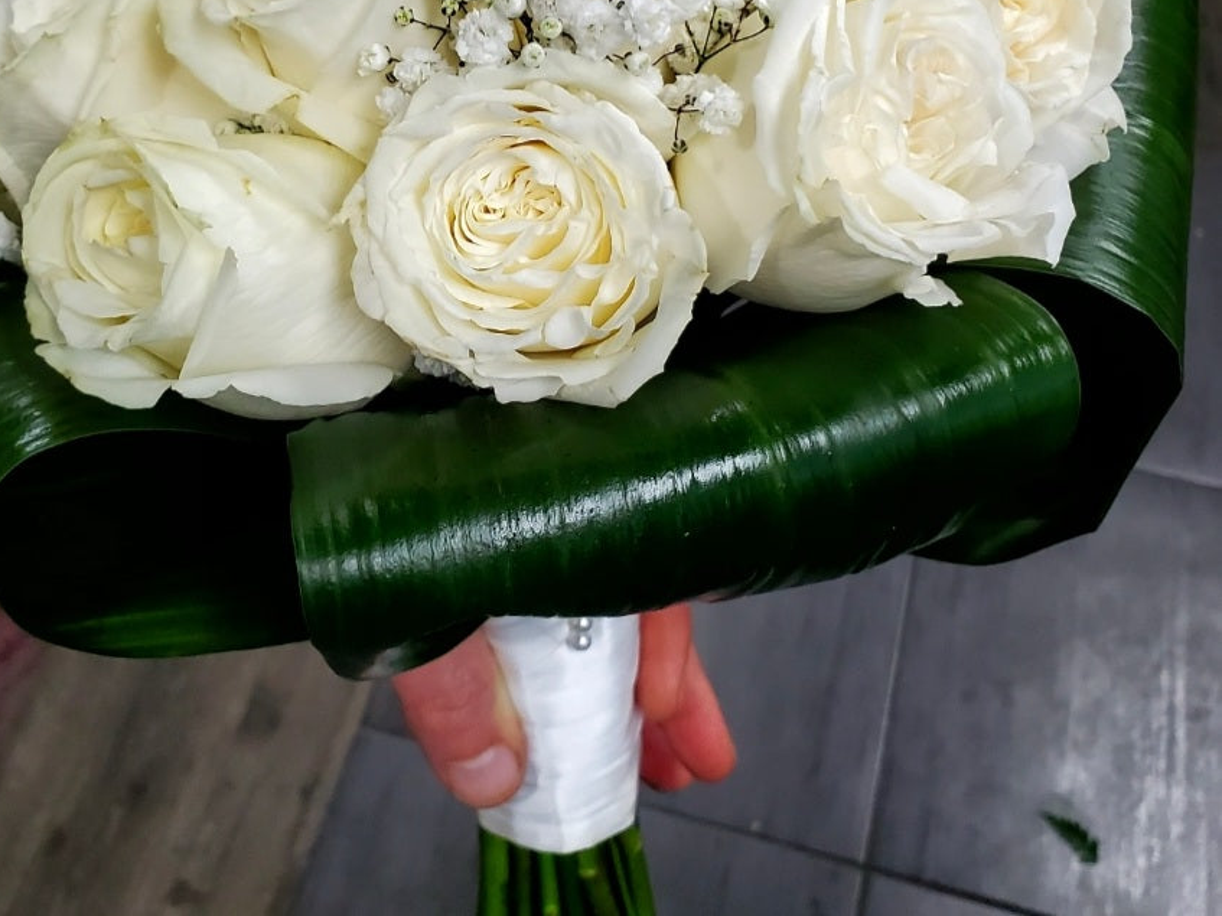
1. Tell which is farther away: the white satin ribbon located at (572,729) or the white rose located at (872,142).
The white satin ribbon
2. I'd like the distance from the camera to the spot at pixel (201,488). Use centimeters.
46.2cm
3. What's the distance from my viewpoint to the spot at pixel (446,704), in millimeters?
555mm
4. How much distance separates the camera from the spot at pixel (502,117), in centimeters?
40.6cm
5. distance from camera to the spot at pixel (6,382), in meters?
0.433m
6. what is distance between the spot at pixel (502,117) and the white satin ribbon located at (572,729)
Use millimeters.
229mm
